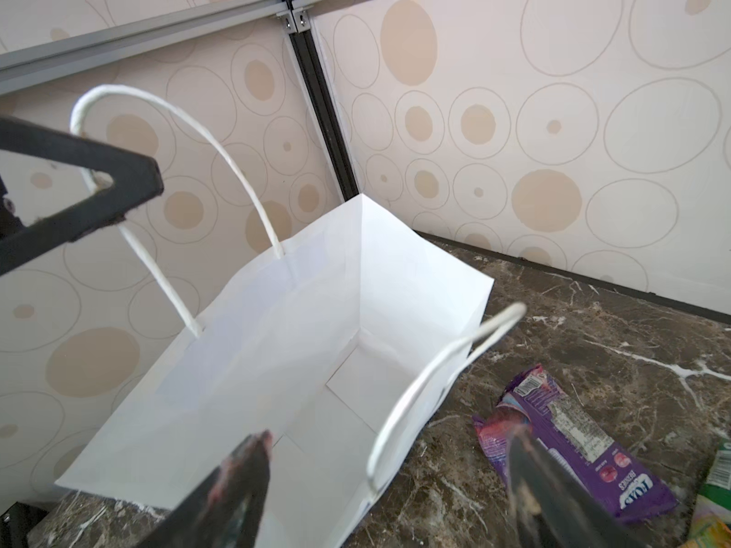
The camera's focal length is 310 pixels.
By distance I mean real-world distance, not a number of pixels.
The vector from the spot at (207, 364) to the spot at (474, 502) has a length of 0.296 m.
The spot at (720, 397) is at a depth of 0.311 m.
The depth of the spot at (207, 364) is 0.207 m.
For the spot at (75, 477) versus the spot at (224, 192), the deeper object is the spot at (224, 192).
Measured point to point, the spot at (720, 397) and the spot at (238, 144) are 0.752 m apart.
